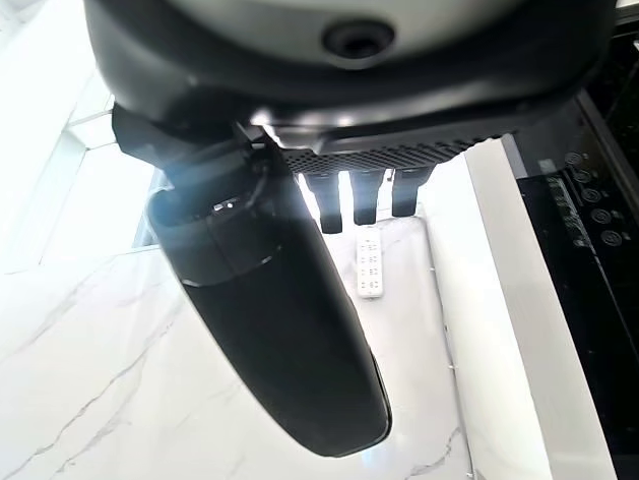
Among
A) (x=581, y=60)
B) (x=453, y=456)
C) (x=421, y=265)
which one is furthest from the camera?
(x=421, y=265)

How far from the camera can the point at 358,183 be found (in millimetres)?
129

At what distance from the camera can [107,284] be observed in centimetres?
107.1

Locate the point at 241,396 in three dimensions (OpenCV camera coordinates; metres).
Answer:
(-0.193, 0.385, 0.739)

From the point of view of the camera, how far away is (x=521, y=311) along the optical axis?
245mm

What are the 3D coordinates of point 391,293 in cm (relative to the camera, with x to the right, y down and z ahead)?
(18.8, 14.1, 79.2)

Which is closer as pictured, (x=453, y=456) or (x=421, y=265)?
(x=453, y=456)

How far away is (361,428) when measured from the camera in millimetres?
77

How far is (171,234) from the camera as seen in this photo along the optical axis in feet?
0.186

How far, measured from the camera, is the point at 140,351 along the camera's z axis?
2.935 feet

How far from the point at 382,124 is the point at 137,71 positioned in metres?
0.038

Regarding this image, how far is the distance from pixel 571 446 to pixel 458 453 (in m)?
0.489

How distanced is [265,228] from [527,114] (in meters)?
0.048

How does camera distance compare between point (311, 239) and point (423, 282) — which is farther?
point (423, 282)

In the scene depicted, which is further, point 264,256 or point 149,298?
point 149,298

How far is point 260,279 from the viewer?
2.38 inches

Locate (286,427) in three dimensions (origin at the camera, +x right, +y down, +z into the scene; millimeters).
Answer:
(-9, 49, 78)

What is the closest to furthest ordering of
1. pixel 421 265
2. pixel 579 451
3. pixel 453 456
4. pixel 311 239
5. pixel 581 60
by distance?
pixel 581 60 → pixel 311 239 → pixel 579 451 → pixel 453 456 → pixel 421 265

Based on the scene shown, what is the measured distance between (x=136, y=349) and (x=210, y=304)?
103.8 cm

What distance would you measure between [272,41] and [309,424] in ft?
0.263

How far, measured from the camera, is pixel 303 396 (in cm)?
7.1

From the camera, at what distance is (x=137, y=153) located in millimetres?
55

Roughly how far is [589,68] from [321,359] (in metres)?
0.070
